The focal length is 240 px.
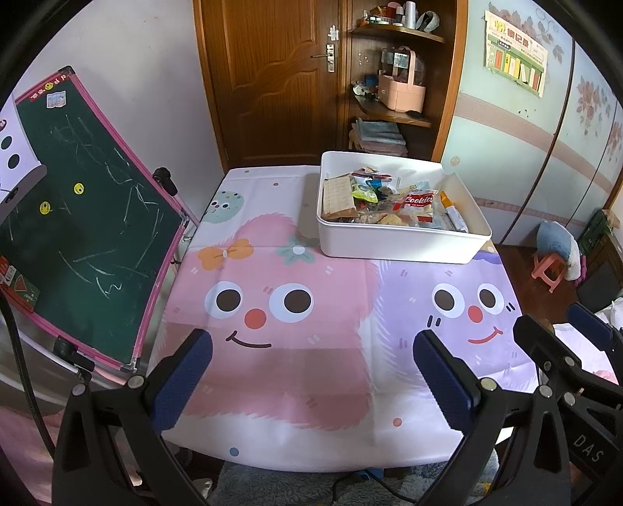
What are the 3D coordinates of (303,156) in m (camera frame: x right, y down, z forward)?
(-0.046, -0.768, 1.589)

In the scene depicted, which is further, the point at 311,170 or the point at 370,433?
the point at 311,170

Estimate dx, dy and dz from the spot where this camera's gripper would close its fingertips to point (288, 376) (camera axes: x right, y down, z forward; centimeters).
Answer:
(-2.8, 11.5, 16.3)

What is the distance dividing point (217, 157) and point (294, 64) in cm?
85.1

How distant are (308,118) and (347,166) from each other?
112.0 cm

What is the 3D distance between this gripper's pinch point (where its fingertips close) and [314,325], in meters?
0.215

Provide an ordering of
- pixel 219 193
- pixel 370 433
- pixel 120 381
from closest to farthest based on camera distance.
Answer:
pixel 370 433
pixel 120 381
pixel 219 193

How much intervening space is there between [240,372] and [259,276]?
16.2 centimetres

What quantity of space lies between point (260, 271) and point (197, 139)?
4.175 feet

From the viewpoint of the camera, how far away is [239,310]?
0.356 m

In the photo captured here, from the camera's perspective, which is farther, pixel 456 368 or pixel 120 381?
pixel 120 381

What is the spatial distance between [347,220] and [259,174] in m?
0.326

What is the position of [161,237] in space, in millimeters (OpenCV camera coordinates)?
(-422, -75, 587)

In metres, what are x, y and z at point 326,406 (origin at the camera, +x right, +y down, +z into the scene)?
(0.021, 0.182, 0.267)

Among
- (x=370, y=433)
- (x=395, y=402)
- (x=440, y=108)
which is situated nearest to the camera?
(x=370, y=433)

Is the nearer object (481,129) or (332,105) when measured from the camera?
(481,129)

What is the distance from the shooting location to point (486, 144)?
2.586ft

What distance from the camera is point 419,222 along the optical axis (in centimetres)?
38.9

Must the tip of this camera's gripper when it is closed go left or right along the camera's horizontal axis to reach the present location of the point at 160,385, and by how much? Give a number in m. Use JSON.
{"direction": "left", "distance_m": 0.052}

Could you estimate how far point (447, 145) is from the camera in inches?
32.99

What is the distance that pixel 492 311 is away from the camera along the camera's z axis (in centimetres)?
33.2

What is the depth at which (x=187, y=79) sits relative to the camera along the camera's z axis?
2.993 ft

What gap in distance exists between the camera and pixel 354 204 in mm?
396

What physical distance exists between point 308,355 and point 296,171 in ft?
1.530

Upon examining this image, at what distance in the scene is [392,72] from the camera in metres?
0.898

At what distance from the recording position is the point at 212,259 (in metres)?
0.420

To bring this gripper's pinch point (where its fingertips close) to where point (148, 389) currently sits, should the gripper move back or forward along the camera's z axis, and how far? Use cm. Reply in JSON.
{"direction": "back", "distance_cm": 7.0}
